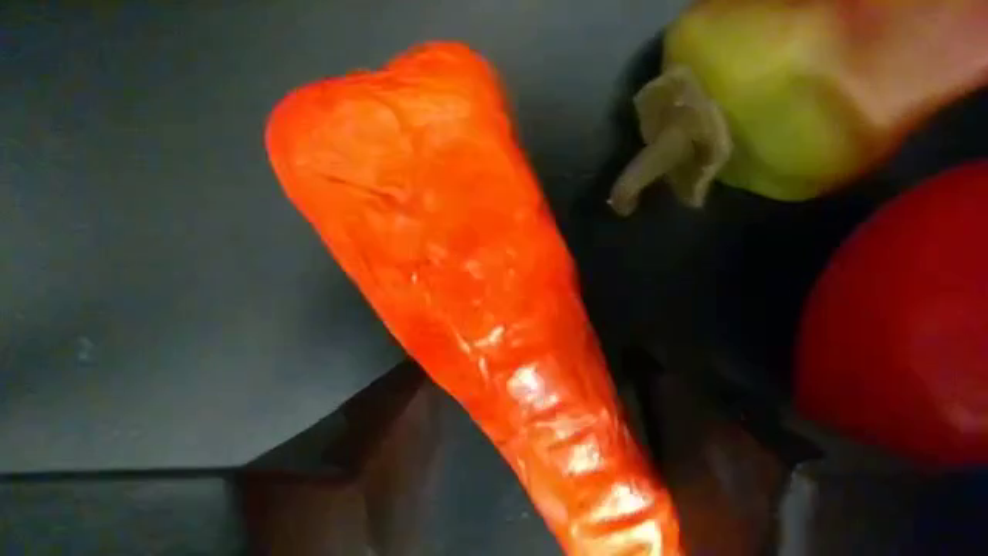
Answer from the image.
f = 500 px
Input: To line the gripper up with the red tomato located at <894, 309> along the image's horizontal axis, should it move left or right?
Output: right
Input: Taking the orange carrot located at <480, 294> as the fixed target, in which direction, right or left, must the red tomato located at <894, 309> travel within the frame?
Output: left
